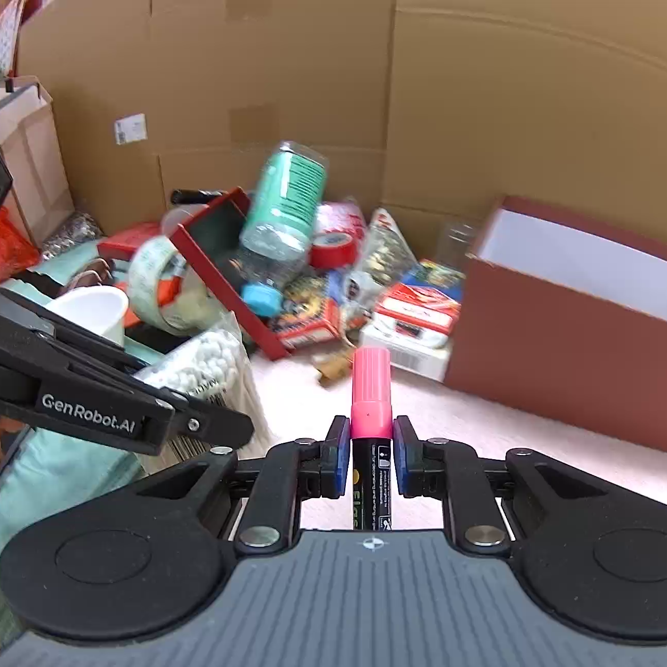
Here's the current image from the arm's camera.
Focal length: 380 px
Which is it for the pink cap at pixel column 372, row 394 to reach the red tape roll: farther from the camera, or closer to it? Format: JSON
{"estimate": "farther"}

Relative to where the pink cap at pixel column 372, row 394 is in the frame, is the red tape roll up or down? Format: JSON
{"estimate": "up"}

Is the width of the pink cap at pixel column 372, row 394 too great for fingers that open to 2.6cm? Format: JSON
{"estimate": false}

